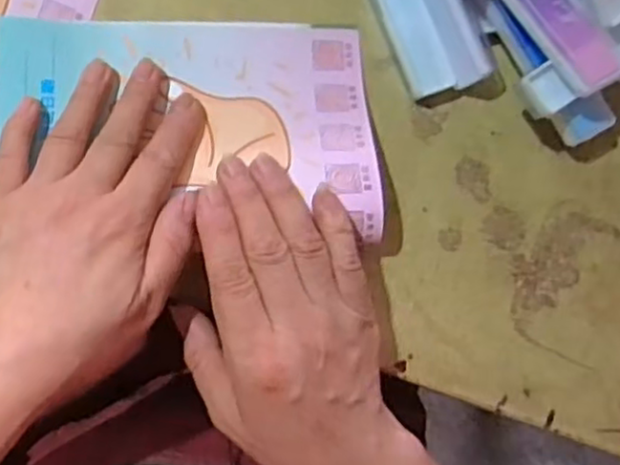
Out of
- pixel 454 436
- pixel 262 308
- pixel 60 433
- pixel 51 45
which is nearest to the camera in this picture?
pixel 262 308

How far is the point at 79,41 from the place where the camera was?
381 millimetres

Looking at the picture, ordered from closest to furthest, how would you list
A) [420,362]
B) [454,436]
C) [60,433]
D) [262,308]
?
[262,308]
[420,362]
[60,433]
[454,436]

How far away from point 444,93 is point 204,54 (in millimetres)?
146

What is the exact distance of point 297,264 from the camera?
0.350 m

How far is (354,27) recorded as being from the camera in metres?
0.425

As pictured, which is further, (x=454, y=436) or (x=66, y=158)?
(x=454, y=436)

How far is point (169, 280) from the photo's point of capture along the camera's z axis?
0.341 m

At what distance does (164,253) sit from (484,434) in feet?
3.320

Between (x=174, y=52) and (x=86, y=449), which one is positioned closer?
(x=174, y=52)

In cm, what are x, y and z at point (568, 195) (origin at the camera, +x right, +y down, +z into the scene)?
(15.1, -2.3, 45.1)

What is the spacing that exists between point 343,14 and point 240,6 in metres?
0.063

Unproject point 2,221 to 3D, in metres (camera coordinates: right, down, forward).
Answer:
(-0.153, -0.005, 0.328)

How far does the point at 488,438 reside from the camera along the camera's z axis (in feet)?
4.038

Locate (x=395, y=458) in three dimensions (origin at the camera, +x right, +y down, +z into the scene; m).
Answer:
(0.040, 0.113, 0.365)

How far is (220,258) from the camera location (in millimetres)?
343

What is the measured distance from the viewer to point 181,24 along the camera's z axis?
40.0 centimetres

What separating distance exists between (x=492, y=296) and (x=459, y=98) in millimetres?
119

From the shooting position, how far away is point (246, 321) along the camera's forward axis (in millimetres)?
337

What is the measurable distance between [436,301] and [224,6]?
213 mm

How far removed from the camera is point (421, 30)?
423mm

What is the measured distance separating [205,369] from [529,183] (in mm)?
224

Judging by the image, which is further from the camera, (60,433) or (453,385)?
(60,433)
